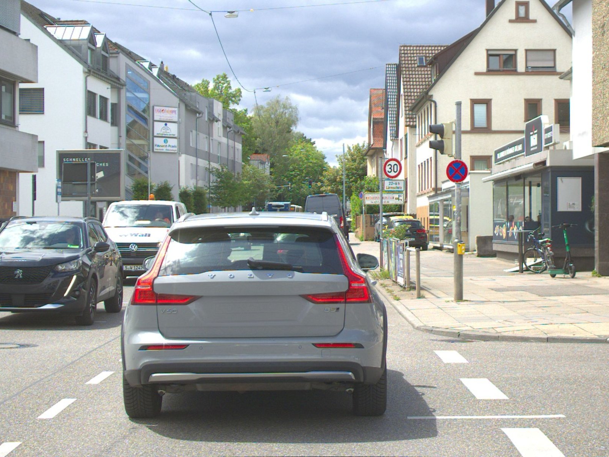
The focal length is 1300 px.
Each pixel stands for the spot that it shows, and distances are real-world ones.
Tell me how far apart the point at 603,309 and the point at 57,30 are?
64457mm

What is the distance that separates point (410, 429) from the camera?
893 cm

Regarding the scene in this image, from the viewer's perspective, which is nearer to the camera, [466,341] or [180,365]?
[180,365]

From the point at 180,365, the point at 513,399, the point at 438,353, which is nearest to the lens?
the point at 180,365

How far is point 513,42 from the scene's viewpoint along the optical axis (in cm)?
6596

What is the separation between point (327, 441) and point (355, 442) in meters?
0.19

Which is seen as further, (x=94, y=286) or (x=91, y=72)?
(x=91, y=72)

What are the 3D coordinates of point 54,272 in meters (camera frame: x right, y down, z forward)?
(-3.45, 0.60, 18.05)

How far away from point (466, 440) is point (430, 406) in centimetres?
167

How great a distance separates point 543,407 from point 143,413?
304 centimetres

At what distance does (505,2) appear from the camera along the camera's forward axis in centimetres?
7343

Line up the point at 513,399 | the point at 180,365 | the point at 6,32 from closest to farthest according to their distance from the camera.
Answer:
the point at 180,365 < the point at 513,399 < the point at 6,32

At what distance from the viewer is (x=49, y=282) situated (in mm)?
17932

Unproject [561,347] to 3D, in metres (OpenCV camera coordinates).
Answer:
(2.95, 1.35, 14.90)

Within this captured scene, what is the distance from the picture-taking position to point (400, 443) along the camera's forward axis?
825 centimetres

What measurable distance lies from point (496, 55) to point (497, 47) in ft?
1.34

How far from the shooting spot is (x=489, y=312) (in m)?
20.3

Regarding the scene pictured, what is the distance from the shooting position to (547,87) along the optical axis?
6587 centimetres

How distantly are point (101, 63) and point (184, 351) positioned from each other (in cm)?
7344

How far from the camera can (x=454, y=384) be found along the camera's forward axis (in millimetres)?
11430

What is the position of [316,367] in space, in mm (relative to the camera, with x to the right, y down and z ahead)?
(72, 859, 8127)

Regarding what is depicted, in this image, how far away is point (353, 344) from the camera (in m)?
8.26

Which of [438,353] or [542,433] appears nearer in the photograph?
[542,433]
